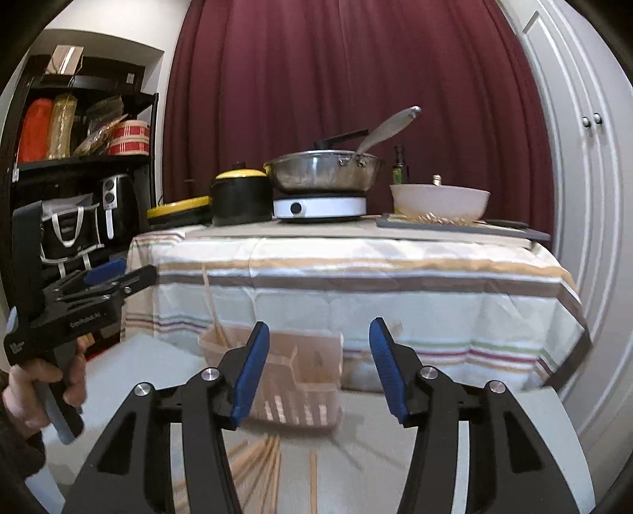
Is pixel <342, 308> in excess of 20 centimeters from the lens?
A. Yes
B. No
A
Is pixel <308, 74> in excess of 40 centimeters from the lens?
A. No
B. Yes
B
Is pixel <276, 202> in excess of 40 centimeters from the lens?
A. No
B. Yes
B
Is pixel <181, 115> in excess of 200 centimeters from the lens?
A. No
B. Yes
A
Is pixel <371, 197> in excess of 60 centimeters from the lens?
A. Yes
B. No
A
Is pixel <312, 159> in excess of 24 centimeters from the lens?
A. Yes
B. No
A
